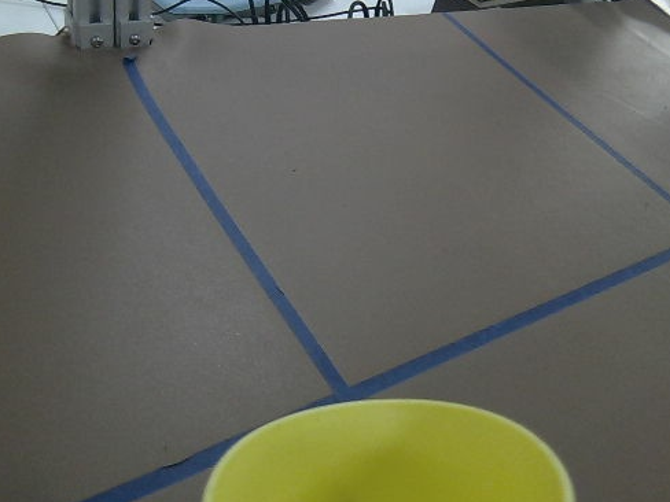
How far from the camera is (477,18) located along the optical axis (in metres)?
0.778

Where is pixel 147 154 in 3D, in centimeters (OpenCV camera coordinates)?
(-13.5, -7.0, 46.0)

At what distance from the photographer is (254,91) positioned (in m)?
0.551

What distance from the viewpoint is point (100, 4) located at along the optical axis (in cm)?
51.9

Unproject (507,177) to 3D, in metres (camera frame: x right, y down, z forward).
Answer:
(0.151, -0.064, 0.556)

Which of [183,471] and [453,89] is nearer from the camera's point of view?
[183,471]

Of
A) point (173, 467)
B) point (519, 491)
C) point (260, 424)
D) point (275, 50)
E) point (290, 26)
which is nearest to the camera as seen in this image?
point (519, 491)

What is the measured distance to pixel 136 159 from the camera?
0.454 metres

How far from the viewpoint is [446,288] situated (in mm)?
442

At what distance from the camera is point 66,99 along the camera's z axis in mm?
480

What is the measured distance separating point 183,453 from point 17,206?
19.6 cm

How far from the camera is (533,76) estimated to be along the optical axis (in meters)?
0.706

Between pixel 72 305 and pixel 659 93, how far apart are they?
705 millimetres

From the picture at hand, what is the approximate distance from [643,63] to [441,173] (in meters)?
0.445

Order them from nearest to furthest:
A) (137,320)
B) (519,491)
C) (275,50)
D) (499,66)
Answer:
(519,491) < (137,320) < (275,50) < (499,66)

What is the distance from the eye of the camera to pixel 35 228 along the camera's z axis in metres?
0.389

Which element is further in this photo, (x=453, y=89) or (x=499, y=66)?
(x=499, y=66)

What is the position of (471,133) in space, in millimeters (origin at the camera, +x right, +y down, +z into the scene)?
(127, -109, 592)

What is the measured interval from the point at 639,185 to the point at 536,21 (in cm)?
32.2

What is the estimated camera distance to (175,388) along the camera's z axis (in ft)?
1.110

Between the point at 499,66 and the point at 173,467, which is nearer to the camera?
the point at 173,467

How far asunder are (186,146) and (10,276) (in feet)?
0.542

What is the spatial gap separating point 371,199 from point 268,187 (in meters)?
0.080
